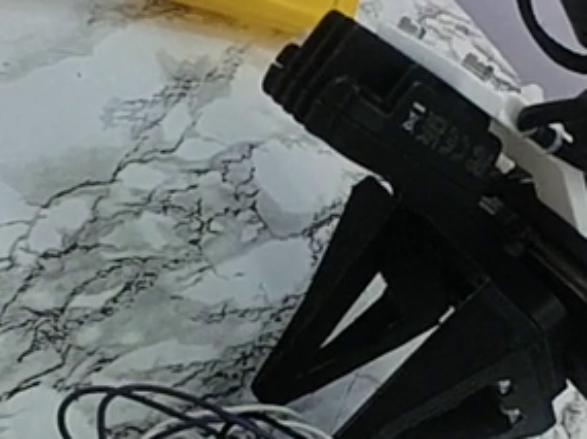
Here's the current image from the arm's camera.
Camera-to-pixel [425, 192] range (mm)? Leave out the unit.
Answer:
154
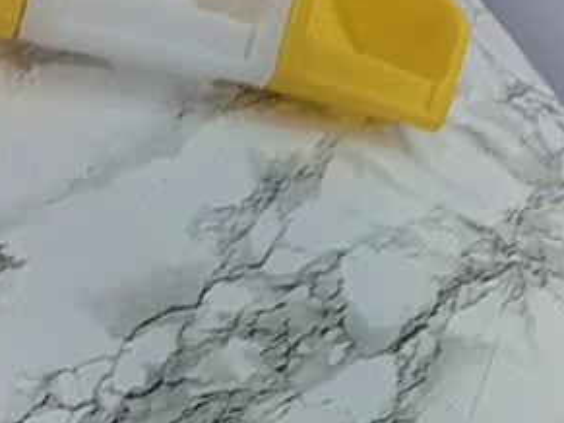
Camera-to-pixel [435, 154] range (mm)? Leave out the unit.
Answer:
412
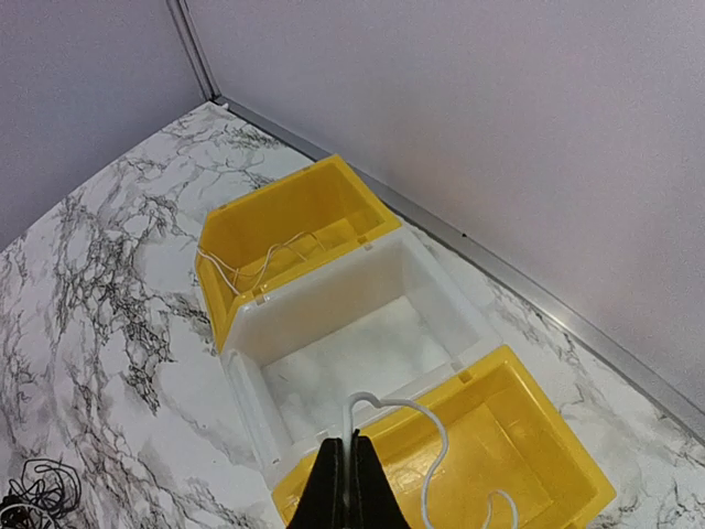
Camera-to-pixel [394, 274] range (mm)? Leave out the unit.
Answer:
311
